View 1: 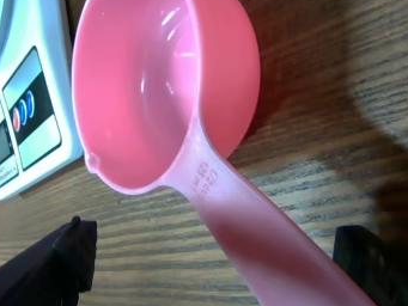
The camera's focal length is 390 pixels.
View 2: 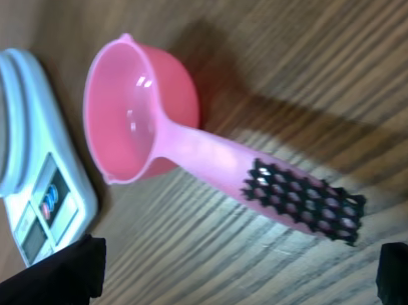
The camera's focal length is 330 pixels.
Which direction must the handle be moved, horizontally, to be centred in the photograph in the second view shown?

left

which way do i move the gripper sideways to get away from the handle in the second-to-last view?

left

